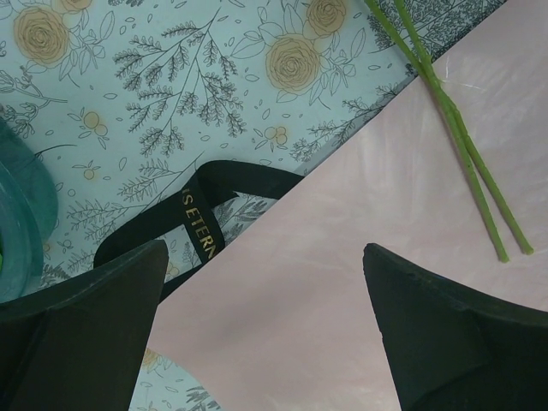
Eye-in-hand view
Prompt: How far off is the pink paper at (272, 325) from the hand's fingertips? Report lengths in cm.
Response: Around 16.9 centimetres to the pink paper at (272, 325).

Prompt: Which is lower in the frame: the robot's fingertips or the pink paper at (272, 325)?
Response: The pink paper at (272, 325) is lower in the frame.

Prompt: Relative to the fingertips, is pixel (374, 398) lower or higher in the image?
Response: Pixel (374, 398) is lower in the image.

